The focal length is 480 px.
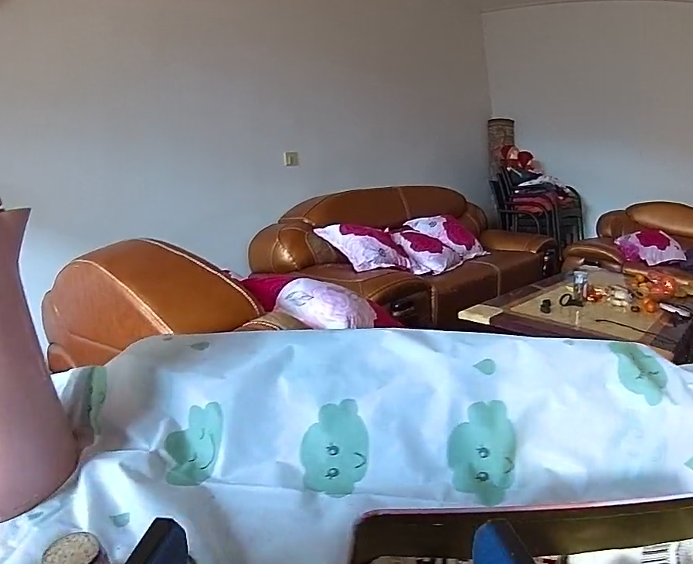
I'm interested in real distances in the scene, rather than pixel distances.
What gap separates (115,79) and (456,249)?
223.7 cm

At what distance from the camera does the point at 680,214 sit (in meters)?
3.182

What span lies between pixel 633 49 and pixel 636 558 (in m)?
4.721

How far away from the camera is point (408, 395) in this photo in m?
0.293

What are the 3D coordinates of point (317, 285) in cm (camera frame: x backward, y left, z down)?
(-146.3, 8.7, 1.1)

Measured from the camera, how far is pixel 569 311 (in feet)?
5.471

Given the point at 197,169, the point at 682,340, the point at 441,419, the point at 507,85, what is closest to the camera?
the point at 441,419

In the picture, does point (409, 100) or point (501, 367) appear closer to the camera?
point (501, 367)

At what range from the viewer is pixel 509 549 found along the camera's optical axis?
87 millimetres

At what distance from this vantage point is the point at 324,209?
2834 mm

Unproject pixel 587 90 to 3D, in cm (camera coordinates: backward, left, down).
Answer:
(-381.8, -221.2, -192.5)

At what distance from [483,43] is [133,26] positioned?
11.696ft

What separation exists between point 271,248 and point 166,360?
7.584 feet

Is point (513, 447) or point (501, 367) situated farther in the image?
point (501, 367)

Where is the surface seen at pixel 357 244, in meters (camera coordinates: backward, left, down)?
(-2.500, -0.057, -0.201)

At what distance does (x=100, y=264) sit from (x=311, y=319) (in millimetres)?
632

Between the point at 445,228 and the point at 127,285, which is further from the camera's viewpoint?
the point at 445,228

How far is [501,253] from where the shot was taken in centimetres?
326.8

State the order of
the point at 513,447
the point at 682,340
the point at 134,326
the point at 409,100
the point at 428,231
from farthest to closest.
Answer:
1. the point at 409,100
2. the point at 428,231
3. the point at 682,340
4. the point at 134,326
5. the point at 513,447

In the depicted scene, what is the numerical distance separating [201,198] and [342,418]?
2.442 m

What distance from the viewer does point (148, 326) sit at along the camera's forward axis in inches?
43.03

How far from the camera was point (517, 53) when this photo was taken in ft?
13.813

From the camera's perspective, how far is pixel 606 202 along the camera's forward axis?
389.2cm
